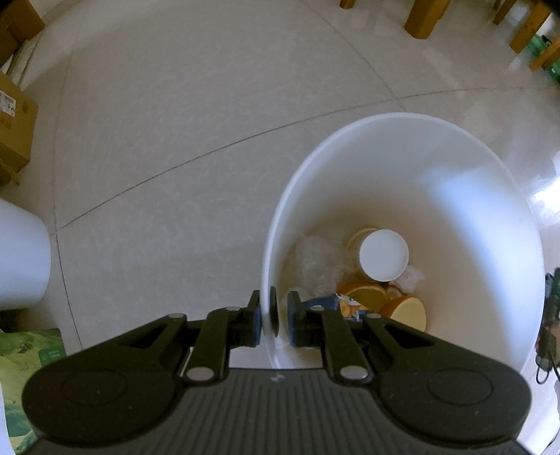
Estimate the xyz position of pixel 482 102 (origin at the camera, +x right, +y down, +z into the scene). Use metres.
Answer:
(0.595, -0.394, 0.526)

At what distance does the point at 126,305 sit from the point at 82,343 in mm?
144

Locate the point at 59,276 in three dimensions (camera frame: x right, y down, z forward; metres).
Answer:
(-0.441, 0.081, 0.379)

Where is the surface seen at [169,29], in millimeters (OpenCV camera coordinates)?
(-321, -595, 527)

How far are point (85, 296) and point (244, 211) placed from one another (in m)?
0.339

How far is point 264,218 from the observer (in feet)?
1.382

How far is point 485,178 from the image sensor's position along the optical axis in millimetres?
163

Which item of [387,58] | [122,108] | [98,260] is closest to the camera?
[98,260]

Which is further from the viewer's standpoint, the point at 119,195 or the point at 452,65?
the point at 452,65

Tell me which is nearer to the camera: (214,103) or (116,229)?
(116,229)

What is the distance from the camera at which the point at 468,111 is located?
0.509 m

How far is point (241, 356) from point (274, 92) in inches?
19.06

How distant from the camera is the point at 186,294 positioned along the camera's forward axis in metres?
0.390

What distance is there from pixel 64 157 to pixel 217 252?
45.0 centimetres

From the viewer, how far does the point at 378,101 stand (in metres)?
0.488

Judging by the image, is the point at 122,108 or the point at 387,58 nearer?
the point at 122,108

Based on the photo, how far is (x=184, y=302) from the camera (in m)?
0.388

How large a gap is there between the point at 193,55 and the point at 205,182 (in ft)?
1.187

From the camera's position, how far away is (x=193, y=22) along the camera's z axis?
0.533 m

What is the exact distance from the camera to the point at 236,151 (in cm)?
44.4

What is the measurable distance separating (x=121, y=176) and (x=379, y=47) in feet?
2.292

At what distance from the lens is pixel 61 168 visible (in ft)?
1.397

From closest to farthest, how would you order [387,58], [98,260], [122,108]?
[98,260]
[122,108]
[387,58]
